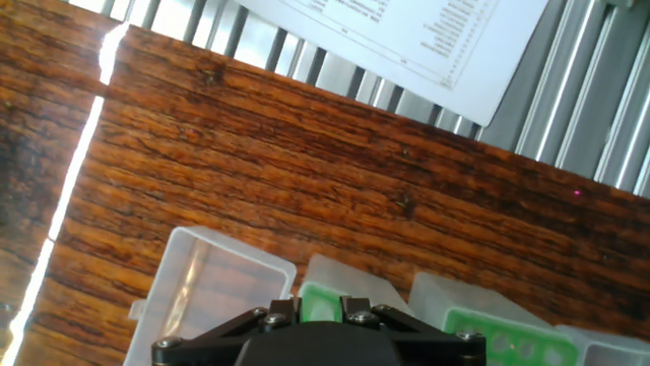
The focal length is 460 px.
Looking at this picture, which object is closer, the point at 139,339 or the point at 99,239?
the point at 139,339

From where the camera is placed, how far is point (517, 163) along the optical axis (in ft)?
1.41

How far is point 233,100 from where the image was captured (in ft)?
1.40

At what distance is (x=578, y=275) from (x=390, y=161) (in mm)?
205

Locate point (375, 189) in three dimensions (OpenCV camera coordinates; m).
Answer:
(0.044, 0.010, 0.430)

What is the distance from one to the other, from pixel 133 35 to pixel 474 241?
1.216 feet

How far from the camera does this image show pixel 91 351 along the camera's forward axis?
1.416 feet

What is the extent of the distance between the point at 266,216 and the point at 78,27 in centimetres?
24.5

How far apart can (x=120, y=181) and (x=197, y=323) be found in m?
0.15

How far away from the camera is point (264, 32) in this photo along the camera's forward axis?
428 millimetres

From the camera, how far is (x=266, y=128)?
1.405 feet

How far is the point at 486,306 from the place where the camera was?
330mm

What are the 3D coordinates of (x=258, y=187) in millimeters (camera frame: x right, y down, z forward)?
(-65, 8, 429)

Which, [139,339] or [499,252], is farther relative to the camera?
[499,252]

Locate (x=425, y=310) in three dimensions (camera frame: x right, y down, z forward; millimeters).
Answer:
(75, 102, 357)

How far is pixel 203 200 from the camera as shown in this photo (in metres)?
0.43

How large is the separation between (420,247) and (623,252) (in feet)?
0.62

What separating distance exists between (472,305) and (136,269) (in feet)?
0.98

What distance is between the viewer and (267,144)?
42.9 cm

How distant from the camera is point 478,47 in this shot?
42.8cm
